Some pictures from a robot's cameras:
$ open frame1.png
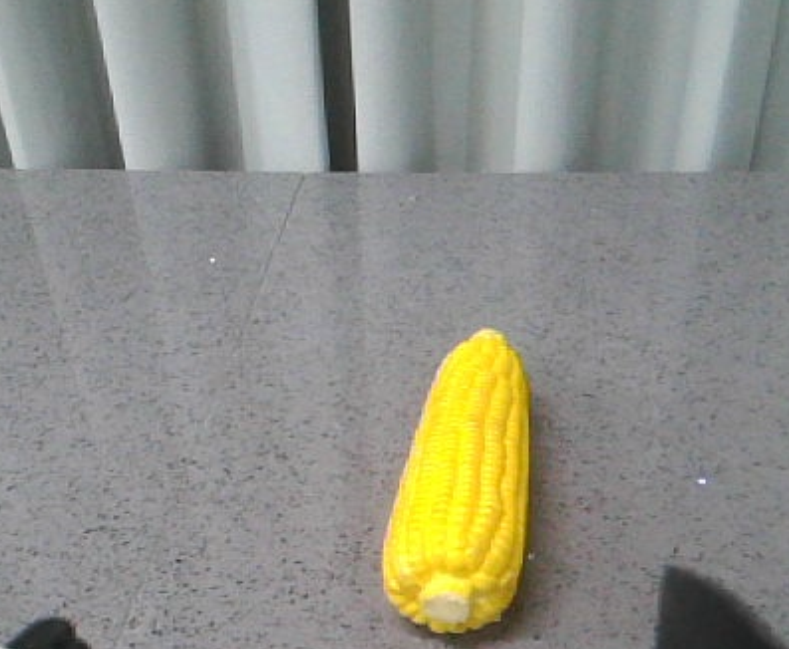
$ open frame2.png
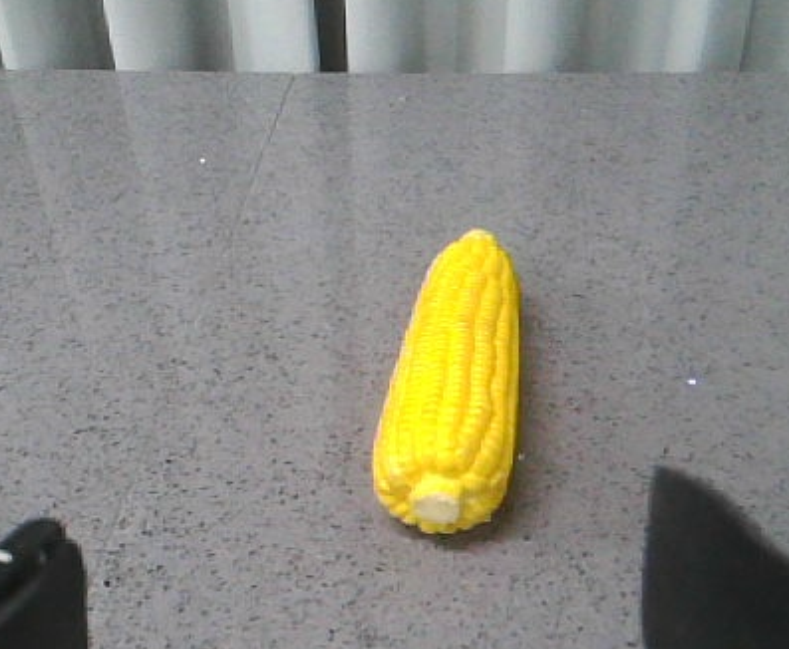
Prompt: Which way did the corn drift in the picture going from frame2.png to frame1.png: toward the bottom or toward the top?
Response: toward the bottom

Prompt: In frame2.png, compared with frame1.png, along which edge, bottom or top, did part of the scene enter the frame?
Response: bottom

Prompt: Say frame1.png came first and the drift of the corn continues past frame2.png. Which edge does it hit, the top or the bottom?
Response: the top

